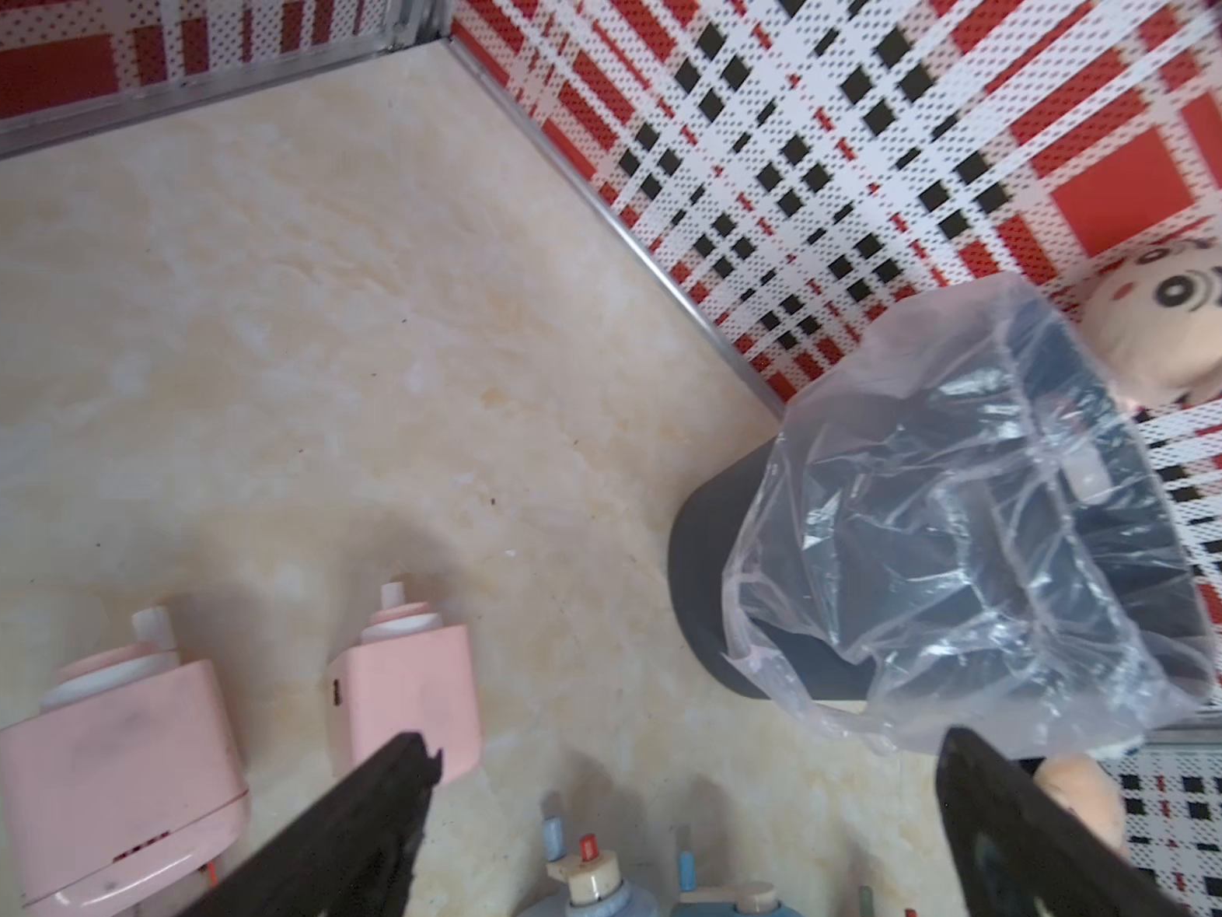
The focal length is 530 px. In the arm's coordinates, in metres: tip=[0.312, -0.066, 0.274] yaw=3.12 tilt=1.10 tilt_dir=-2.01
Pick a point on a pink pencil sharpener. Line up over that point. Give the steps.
Pink pencil sharpener: at (120, 772)
Spot straight below the gripper: (370, 759)
Offset right in the picture ≈ -0.089 m
Offset up in the picture ≈ -0.003 m
Picture right, in the arm's axes = (cos(yaw), sin(yaw)) = (cos(3.12), sin(3.12)) = (-1.000, 0.022)
Picture up, in the arm's axes = (-sin(yaw), cos(yaw)) = (-0.022, -1.000)
Move = offset right · picture right + offset up · picture up = -0.089 · (-1.000, 0.022) + (-0.003) · (-0.022, -1.000) = (0.089, 0.001) m
New position = tip + move = (0.312, -0.066) + (0.089, 0.001) = (0.401, -0.065) m
Length of the move = √(0.089² + 0.001²) = 0.089 m
Lined up to begin with (within 0.02 m)? 0.089 ≥ 0.02, so no
